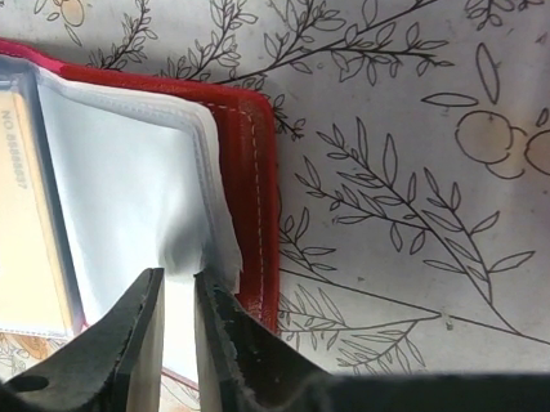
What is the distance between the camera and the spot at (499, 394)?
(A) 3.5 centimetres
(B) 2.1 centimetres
(A) 3.5 centimetres
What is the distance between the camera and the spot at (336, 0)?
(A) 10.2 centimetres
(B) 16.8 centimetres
(A) 10.2 centimetres
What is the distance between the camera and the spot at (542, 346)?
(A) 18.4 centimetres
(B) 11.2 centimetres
(B) 11.2 centimetres
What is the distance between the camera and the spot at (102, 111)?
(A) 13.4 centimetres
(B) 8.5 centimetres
(A) 13.4 centimetres
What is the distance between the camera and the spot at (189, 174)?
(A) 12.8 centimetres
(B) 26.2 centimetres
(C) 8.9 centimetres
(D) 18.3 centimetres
(A) 12.8 centimetres
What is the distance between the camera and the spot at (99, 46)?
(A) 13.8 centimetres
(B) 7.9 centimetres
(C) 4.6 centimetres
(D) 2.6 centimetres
(A) 13.8 centimetres
